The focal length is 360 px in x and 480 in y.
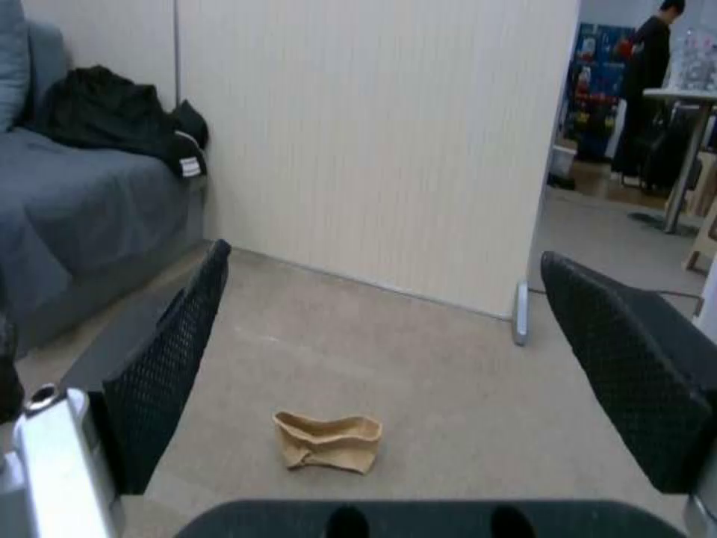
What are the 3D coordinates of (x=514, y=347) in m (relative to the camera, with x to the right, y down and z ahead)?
(0.470, 0.176, 1.117)

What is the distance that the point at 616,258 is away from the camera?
1991 millimetres

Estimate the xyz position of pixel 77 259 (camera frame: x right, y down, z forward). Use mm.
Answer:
(-656, -19, 841)

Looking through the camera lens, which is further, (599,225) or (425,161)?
(599,225)

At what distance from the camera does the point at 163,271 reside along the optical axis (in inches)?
49.12

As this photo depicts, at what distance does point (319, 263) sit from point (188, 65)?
715 mm

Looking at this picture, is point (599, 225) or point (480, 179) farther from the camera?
point (599, 225)

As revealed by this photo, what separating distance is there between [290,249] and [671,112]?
471.9cm

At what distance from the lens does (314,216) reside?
1.346 m

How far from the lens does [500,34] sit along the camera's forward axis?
1.102 metres

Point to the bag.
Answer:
[328, 443]

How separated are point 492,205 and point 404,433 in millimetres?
689

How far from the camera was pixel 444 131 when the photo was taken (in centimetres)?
119.1

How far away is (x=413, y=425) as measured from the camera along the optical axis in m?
0.805

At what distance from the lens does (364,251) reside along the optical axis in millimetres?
1333

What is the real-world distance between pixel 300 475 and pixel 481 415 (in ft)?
1.428

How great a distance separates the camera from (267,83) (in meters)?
1.277

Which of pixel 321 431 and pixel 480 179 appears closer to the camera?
pixel 321 431
